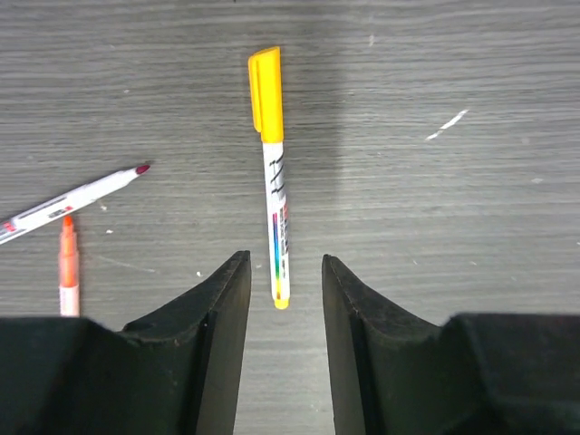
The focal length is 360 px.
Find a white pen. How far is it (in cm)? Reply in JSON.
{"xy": [275, 180], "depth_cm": 18.2}
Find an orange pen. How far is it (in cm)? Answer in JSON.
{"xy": [68, 272], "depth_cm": 20.4}
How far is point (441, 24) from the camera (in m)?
0.156
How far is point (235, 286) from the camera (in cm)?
10.4
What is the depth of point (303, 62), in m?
0.163
